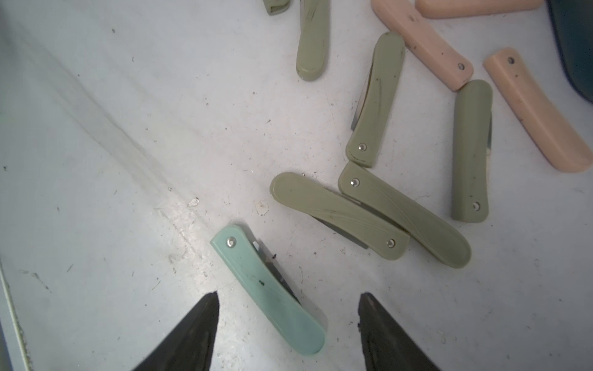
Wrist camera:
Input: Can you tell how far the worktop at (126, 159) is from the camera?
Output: 0.151 m
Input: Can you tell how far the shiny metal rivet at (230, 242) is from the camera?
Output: 0.140 m
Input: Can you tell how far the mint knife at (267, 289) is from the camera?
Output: 0.141 m
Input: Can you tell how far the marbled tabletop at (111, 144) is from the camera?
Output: 0.152 m
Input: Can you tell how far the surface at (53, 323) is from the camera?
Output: 0.135 m
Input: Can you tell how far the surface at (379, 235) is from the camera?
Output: 0.144 m
